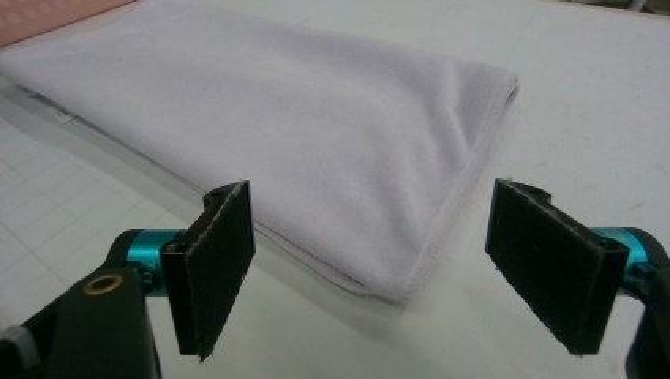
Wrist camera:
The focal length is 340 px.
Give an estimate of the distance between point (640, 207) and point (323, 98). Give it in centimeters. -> 19.2 cm
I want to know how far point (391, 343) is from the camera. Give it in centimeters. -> 13.8 cm
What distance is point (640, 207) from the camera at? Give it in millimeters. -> 179 mm
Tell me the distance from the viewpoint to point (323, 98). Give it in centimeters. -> 23.7 cm
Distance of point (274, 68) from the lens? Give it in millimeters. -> 266 mm
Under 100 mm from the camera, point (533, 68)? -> No
